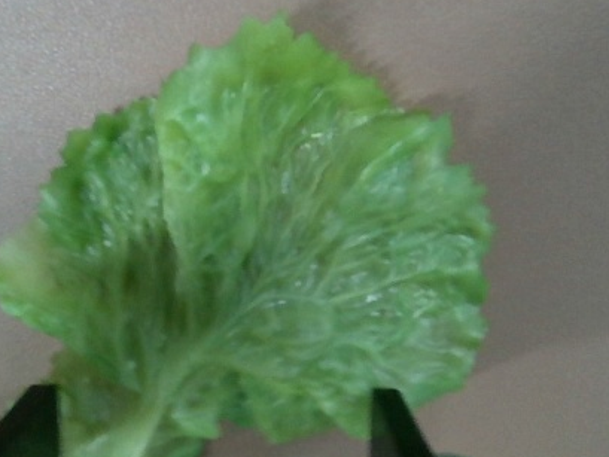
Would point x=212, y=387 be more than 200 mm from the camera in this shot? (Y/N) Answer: N
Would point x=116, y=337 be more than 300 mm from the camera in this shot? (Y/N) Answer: N
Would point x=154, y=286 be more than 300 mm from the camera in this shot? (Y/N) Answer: N
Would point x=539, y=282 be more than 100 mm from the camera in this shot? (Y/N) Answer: Y
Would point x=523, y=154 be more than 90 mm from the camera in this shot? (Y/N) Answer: Y
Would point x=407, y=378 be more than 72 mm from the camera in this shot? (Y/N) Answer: Y
